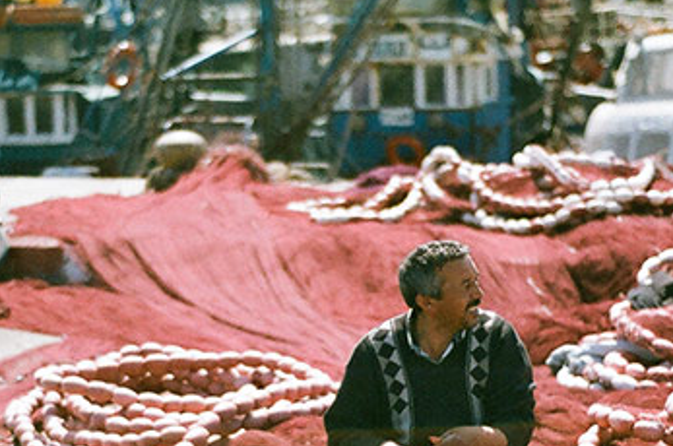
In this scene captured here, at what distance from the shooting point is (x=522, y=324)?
788 cm

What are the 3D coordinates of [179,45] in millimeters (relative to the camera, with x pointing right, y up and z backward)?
(-3349, 3772, -32222)

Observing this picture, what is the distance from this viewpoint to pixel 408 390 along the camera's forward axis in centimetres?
466

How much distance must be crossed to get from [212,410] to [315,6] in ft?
97.2

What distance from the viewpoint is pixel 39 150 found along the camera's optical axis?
95.0ft

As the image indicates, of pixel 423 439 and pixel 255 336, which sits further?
pixel 255 336

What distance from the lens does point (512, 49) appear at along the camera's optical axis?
28552 mm

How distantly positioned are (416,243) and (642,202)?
1.99 m

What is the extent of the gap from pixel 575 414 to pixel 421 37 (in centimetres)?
1895

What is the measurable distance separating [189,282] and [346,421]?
4605mm

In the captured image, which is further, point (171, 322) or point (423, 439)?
point (171, 322)

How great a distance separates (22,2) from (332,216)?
21092mm

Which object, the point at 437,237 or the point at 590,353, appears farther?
the point at 437,237

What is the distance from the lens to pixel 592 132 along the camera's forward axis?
57.3 ft

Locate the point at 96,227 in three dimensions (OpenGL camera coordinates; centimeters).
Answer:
(-167, -3, -1039)

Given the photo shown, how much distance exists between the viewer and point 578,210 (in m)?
10.3

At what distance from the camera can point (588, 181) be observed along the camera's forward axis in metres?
11.1

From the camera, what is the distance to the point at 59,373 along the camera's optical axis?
685cm

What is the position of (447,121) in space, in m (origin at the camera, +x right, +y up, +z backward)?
(1.81, 1.66, -24.86)

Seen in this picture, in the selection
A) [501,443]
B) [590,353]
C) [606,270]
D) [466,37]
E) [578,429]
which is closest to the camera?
[501,443]

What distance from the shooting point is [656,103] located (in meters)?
17.4

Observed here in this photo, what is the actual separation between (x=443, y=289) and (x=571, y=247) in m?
5.18

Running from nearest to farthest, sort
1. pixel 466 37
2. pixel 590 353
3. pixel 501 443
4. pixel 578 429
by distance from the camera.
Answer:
pixel 501 443
pixel 578 429
pixel 590 353
pixel 466 37
